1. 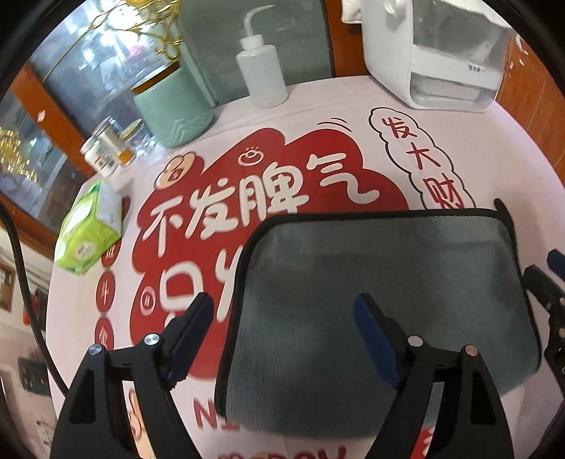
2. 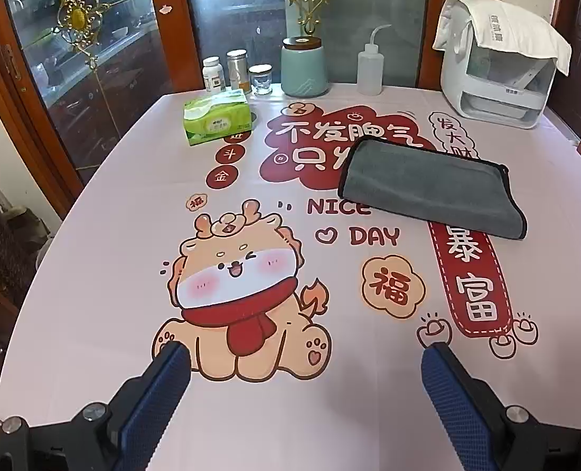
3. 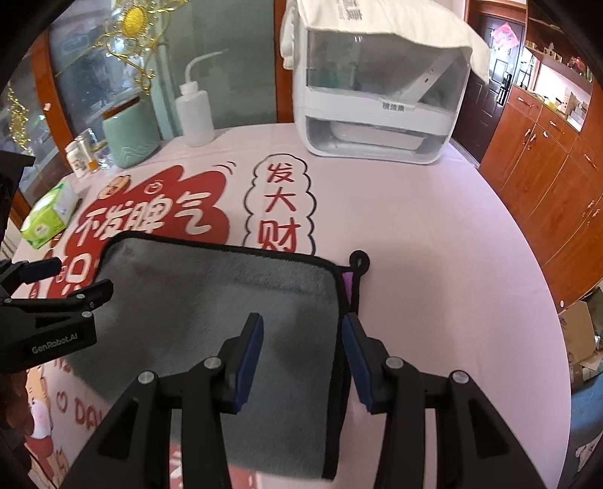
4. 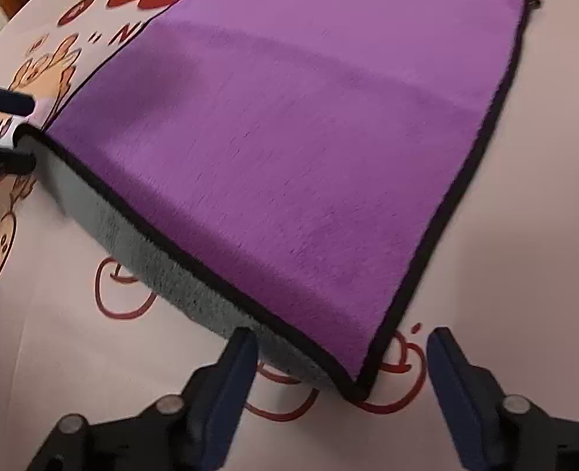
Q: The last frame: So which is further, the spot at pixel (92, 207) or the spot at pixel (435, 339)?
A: The spot at pixel (92, 207)
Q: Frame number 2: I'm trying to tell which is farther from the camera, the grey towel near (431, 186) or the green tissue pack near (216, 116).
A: The green tissue pack
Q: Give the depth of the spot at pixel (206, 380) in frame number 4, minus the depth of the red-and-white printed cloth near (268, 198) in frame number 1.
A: -14.0 cm
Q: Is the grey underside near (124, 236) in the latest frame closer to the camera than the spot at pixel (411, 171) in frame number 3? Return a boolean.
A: True
